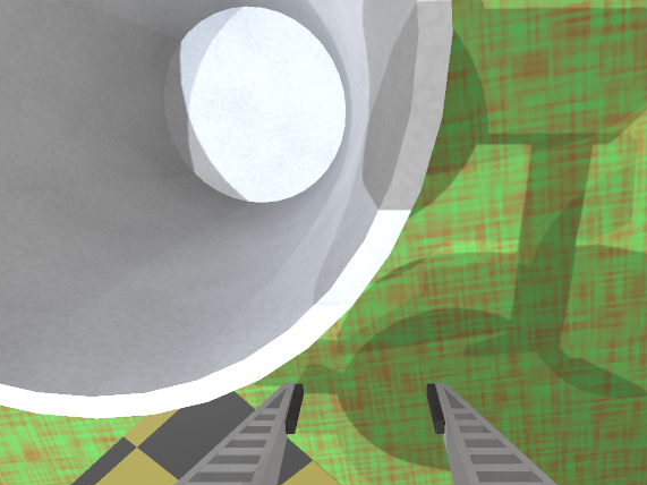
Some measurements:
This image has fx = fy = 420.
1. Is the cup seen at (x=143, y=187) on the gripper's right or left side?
Left.
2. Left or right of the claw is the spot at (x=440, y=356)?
Right.
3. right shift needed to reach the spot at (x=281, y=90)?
No.
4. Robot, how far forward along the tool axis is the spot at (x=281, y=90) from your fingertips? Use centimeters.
1.5 centimeters.
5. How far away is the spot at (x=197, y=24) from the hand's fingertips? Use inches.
4.4 inches.
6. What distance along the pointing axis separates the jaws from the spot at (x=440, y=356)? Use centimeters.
1.5 centimeters.
